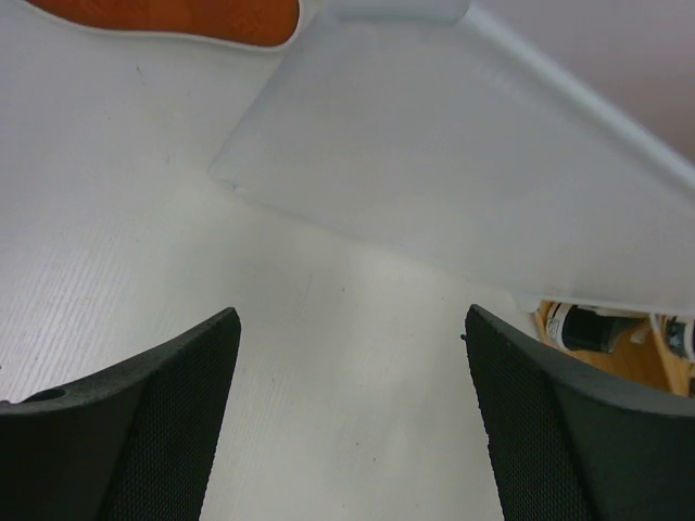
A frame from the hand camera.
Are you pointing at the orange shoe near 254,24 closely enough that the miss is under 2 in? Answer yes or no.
No
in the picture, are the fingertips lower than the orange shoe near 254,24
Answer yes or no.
Yes.
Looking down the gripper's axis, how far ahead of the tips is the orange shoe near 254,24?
Approximately 31.1 cm.
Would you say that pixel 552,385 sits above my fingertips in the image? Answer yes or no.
No.
